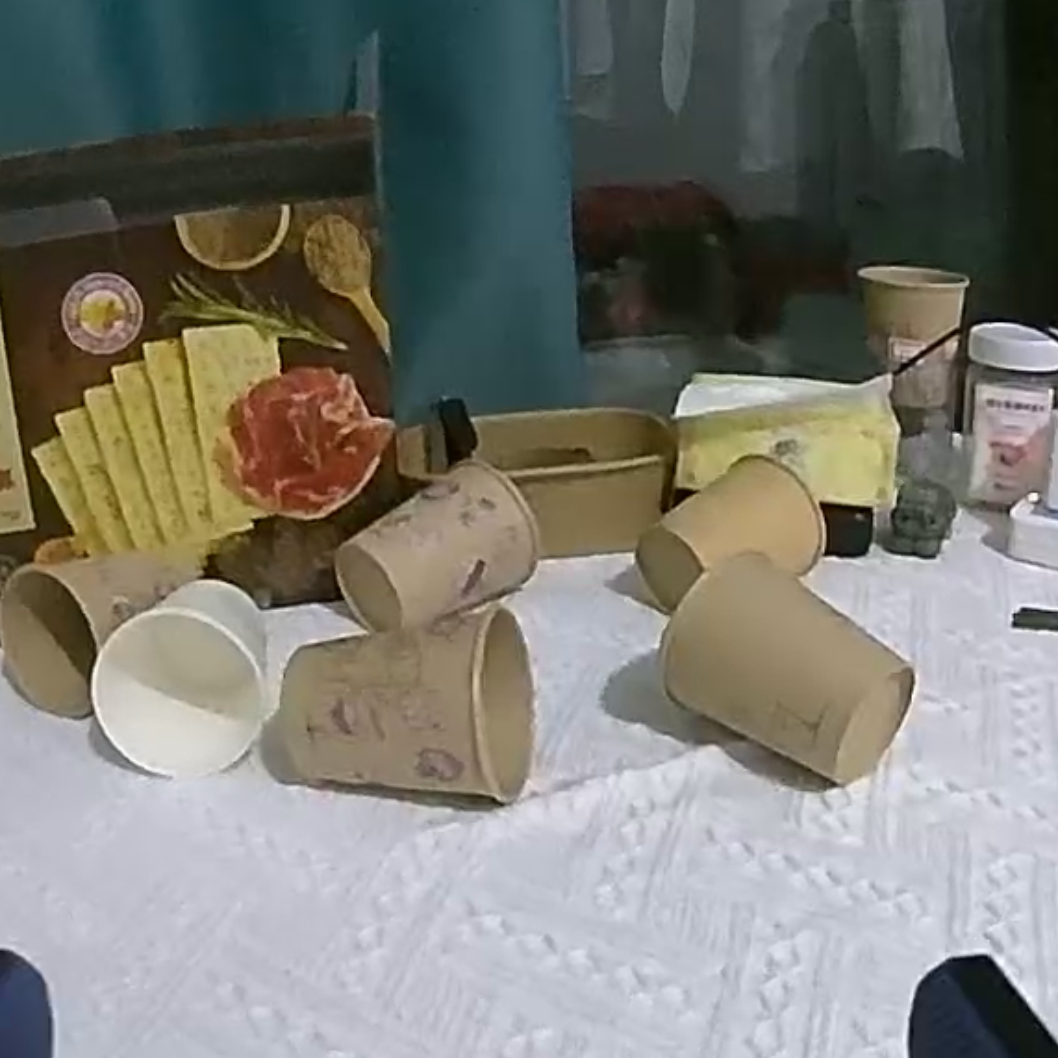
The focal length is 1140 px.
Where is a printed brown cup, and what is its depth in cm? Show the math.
Location: (460, 547)
Edge pixels: (351, 607), (527, 504)
Size in pixels = √((527 − 351)² + (607 − 504)²) = 204 px
Real size ≈ 10.3 cm
Depth = focal length × real size ÷ size in pixels = 1140 × 10.3 ÷ 204 = 57.6 cm
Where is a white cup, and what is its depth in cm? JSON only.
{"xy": [182, 680], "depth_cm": 46.1}
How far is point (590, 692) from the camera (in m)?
0.510
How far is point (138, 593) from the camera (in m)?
0.518
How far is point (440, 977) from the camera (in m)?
0.349
